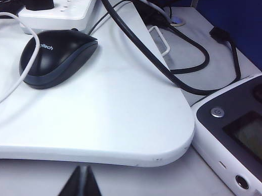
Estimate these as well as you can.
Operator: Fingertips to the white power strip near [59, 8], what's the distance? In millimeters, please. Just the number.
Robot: 291
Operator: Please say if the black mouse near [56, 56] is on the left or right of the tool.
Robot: left
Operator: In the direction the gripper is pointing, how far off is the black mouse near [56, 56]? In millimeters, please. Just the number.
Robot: 151
